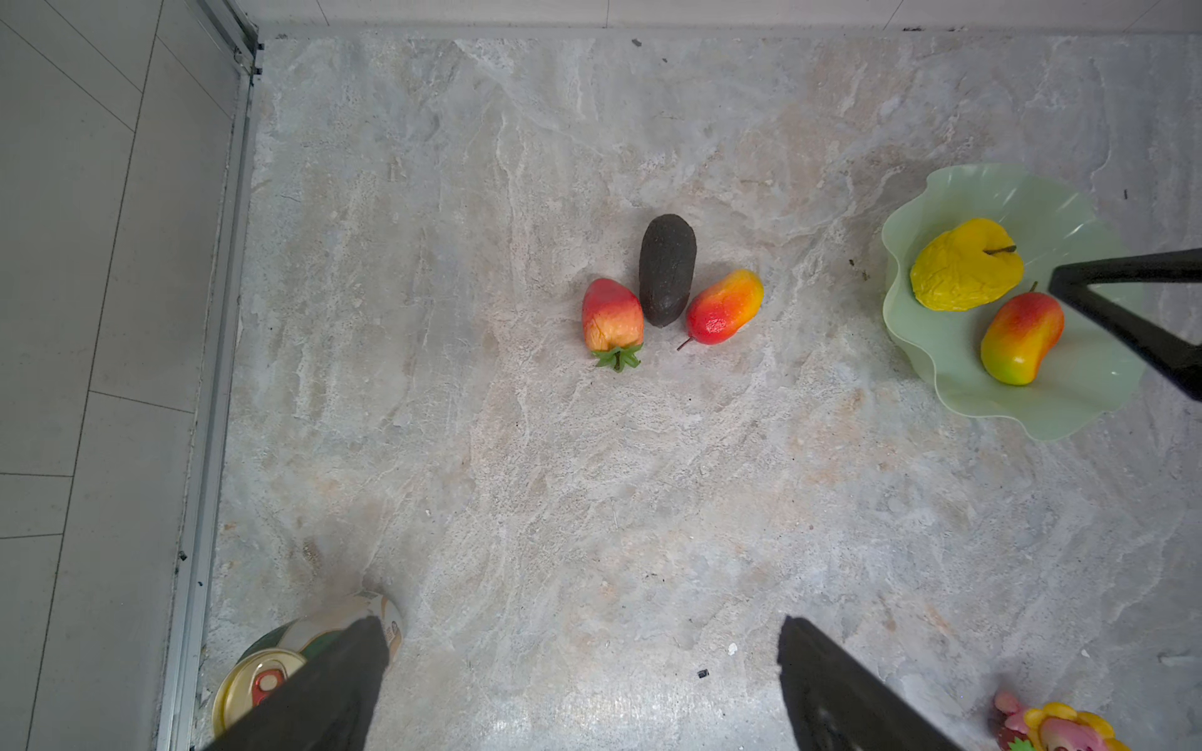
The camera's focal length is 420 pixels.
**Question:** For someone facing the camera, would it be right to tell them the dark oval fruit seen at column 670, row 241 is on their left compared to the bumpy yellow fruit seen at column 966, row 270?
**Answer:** no

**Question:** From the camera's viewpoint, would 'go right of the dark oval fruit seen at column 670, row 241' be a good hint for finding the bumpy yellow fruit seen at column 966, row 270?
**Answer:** yes

